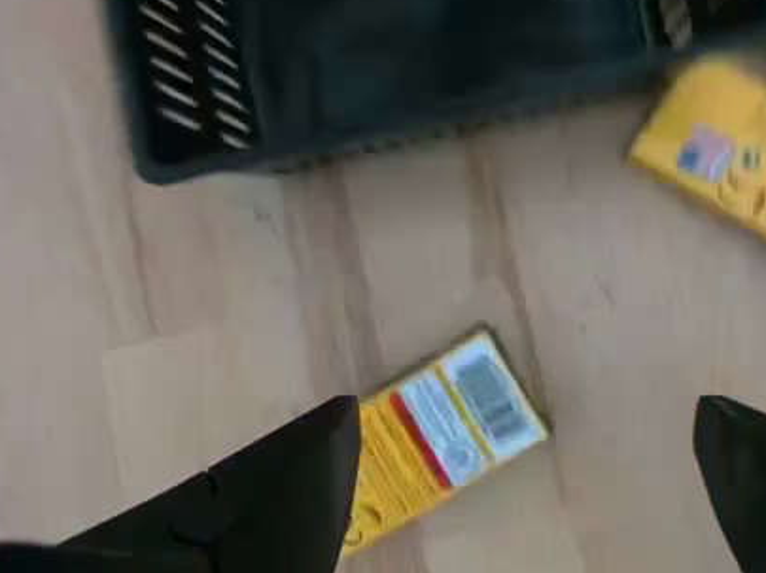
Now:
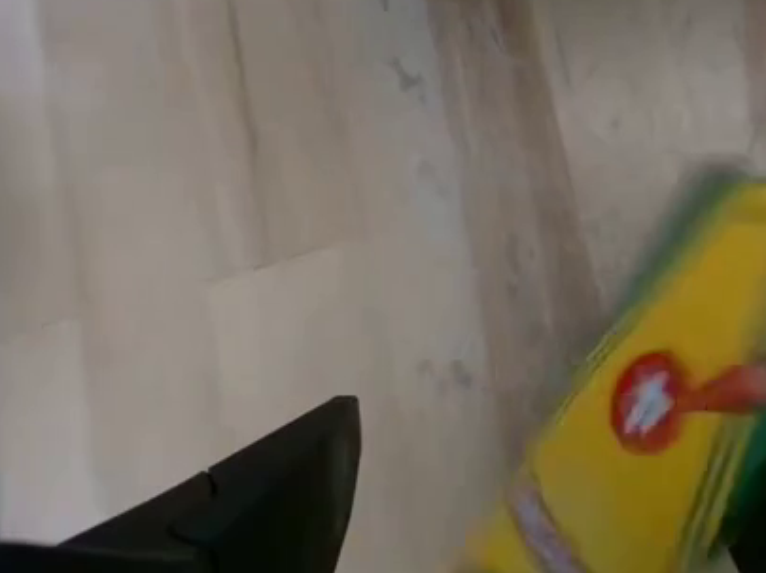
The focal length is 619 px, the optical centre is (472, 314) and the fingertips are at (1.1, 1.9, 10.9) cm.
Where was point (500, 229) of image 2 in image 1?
[324, 321]
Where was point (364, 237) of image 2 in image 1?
[228, 319]
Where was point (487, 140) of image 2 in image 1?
[316, 262]
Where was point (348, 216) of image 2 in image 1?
[218, 305]
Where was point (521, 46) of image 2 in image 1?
[339, 206]
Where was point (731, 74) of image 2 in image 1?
[462, 237]
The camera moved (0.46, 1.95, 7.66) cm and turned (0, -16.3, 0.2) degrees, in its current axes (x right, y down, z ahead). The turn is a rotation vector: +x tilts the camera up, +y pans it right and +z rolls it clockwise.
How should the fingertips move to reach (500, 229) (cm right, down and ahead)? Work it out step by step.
Same point in image 1: (324, 321)
Lens distortion: small
With the camera's turn undone = (324, 321) rotated by (0, 16.3, -0.2) degrees = (503, 321)
Disparity in y = 321 - 229 = 92 px
Pixels from centre = 321 - 314 = 7 px
Depth = (focal length * move down - pixels from centre * move ahead) / disparity = (619 * 1.95 - 7 * 7.66) / 92 = (1207.05 - 53.62) / 92 = 1153.43 / 92 = 12.5 cm
Right of the camera = (x - centre x) * depth / focal length = (500 - 472) * 12.5 / 619 = 0.6 cm
Down from the camera = (y - centre y) * depth / focal length = (229 - 314) * 12.5 / 619 = -1.7 cm
From the fingertips = (right, down, depth) - fingertips = (0.6, -1.7, 12.5) - (1.1, 1.9, 10.9) = (-0.5, -3.6, 1.6) cm
Is that point where the fingertips would close? no
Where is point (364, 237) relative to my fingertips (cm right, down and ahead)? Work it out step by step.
Same point in image 1: (228, 319)
Lens distortion: small
With the camera's turn undone = (228, 319) rotated by (0, 16.3, -0.2) degrees = (416, 319)
Disparity in y = 319 - 237 = 82 px
Pixels from centre = 319 - 314 = 5 px
Depth = (focal length * move down - pixels from centre * move ahead) / disparity = (619 * 1.95 - 5 * 7.66) / 82 = (1207.05 - 38.3) / 82 = 1168.75 / 82 = 14.3 cm
Right of the camera = (x - centre x) * depth / focal length = (364 - 472) * 14.3 / 619 = -2.5 cm
Down from the camera = (y - centre y) * depth / focal length = (237 - 314) * 14.3 / 619 = -1.8 cm
From the fingertips = (right, down, depth) - fingertips = (-2.5, -1.8, 14.3) - (1.1, 1.9, 10.9) = (-3.6, -3.7, 3.4) cm
Is that point where the fingertips would close? no
